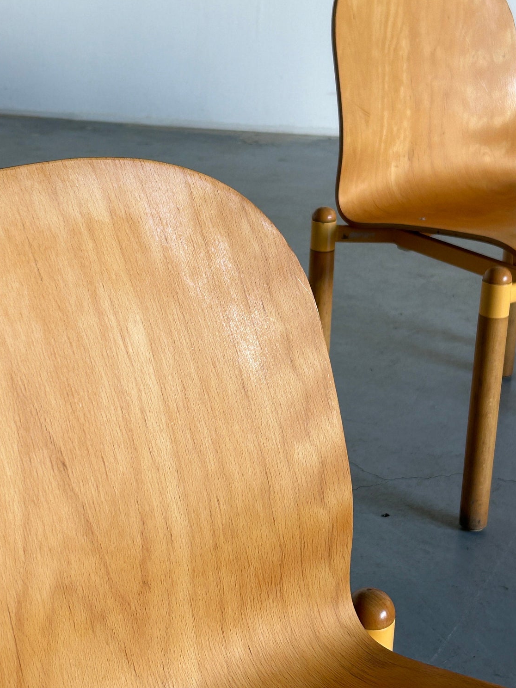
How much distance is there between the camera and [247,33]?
4.51 metres

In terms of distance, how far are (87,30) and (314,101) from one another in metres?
1.29

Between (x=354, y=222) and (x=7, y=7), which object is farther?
(x=7, y=7)

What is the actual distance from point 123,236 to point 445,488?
1.10 m

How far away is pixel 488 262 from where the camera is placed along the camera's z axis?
1.33 m

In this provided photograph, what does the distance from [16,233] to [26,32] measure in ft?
15.8

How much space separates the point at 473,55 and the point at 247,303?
4.20 feet

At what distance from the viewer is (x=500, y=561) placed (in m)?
1.30

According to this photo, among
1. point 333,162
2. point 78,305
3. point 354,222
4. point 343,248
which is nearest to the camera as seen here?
point 78,305

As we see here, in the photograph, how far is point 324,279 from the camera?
56.9 inches

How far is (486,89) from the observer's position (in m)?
1.67

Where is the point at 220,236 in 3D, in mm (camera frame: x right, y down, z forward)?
(-22, -65, 537)

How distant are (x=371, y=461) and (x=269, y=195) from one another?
192 cm

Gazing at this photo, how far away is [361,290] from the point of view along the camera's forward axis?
7.95 feet

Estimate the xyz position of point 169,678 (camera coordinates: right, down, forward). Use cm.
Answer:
(-5, 19, 52)

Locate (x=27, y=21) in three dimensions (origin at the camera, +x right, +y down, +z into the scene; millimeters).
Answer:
(-1252, -1746, 4830)

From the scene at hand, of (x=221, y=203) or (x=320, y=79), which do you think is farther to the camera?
(x=320, y=79)

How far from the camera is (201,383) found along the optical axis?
1.73 ft

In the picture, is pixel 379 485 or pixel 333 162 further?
pixel 333 162

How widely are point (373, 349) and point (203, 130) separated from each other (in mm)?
2886

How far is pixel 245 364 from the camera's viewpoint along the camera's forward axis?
1.78 ft

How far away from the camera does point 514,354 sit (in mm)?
1944

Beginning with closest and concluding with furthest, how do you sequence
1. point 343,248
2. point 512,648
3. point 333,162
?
point 512,648, point 343,248, point 333,162
